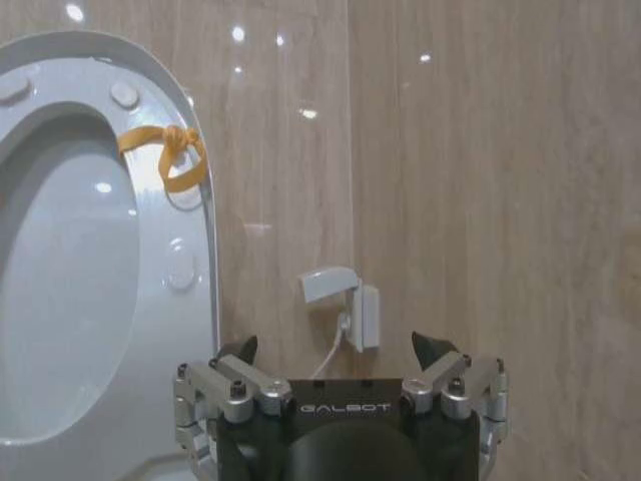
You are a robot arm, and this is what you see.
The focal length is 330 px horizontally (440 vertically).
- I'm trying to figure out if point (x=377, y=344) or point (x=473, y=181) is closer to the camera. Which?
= point (x=473, y=181)
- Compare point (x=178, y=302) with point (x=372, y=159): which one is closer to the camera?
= point (x=178, y=302)
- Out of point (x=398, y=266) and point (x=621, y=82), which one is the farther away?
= point (x=398, y=266)
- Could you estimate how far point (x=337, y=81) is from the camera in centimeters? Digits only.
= 76.7
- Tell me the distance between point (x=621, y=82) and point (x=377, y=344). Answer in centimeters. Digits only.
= 48.4
